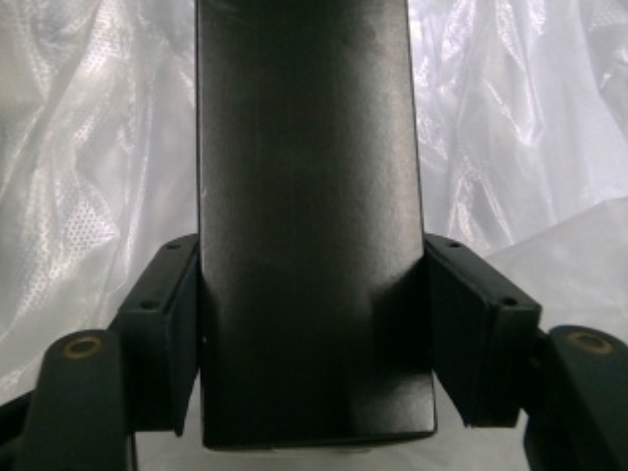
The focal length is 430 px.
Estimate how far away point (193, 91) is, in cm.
13.3
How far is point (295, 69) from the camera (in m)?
0.092
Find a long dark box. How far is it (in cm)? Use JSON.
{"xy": [313, 309], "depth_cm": 8.6}
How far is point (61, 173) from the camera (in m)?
0.121
